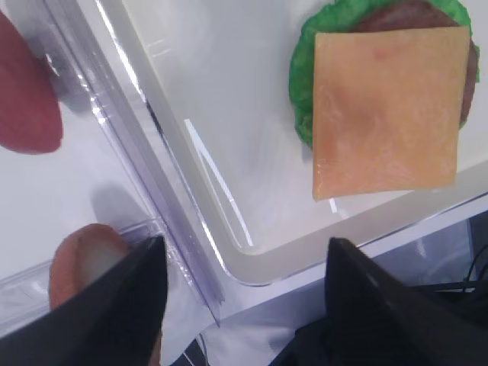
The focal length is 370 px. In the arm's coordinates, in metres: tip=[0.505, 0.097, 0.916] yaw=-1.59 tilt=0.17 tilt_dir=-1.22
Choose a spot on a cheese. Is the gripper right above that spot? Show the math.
Cheese: at (389, 88)
Going straight down, the gripper lands at: (211, 147)
Gap right in the picture ≈ 0.090 m
Gap up in the picture ≈ 0.043 m
Picture right, in the arm's axes = (cos(yaw), sin(yaw)) = (cos(-1.59), sin(-1.59)) = (-0.019, -1.000)
Picture up, in the arm's axes = (-sin(yaw), cos(yaw)) = (1.000, -0.019)
Move = gap right × picture right + gap up × picture up = 0.090 × (-0.019, -1.000) + 0.043 × (1.000, -0.019) = (0.041, -0.091) m
Goal = tip + move = (0.505, 0.097) + (0.041, -0.091) = (0.546, 0.006) m
Distance to move = √(0.041² + (-0.091)²) = 0.100 m
Lined up (within 0.02 m)? 0.100 ≥ 0.02, so no
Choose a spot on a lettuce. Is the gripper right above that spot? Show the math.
Lettuce: at (338, 17)
Going straight down, the gripper lands at: (211, 147)
Gap right in the picture ≈ 0.070 m
Gap up in the picture ≈ 0.078 m
Picture right, in the arm's axes = (cos(yaw), sin(yaw)) = (cos(-1.59), sin(-1.59)) = (-0.019, -1.000)
Picture up, in the arm's axes = (-sin(yaw), cos(yaw)) = (1.000, -0.019)
Move = gap right × picture right + gap up × picture up = 0.070 × (-0.019, -1.000) + 0.078 × (1.000, -0.019) = (0.077, -0.071) m
Goal = tip + move = (0.505, 0.097) + (0.077, -0.071) = (0.582, 0.026) m
Distance to move = √(0.077² + (-0.071)²) = 0.105 m
Lined up (within 0.02 m)? 0.105 ≥ 0.02, so no
